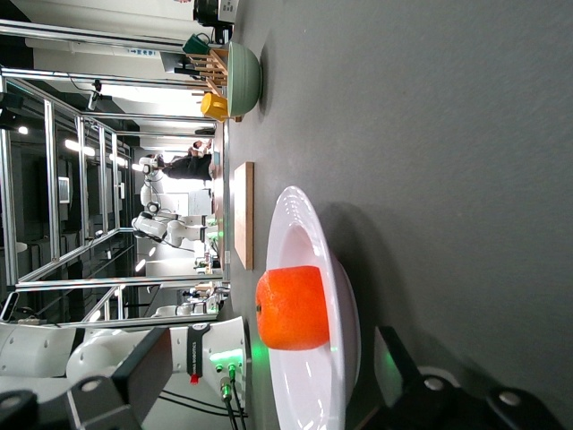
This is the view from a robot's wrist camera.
Can you tell how far the spot at (395, 110) is from the camera? Report lengths in inches. Number only. -> 7.4
Which one is more in the foreground, the spot at (296, 109) or the spot at (427, 237)? -> spot at (427, 237)
How far is the spot at (108, 372) from where the picture was taken? Report lengths in inches. Number only. -> 28.3
Say the depth of the spot at (557, 280). Report lengths in inches. Number only. -> 4.0
What distance separates the spot at (278, 294) from the camera? Report lengths in inches. Number only. -> 9.7
How long would a straight line from the spot at (296, 109) to the spot at (274, 76) be? Report lengths in inches. Number only. -> 5.9
